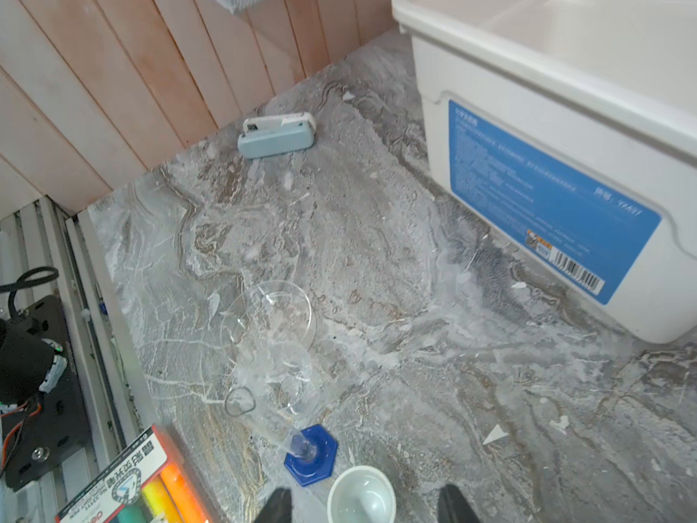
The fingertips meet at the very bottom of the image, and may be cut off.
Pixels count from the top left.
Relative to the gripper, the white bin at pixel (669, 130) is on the right.
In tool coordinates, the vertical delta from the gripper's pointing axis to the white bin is 78 mm up.
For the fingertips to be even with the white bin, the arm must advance 121 mm.
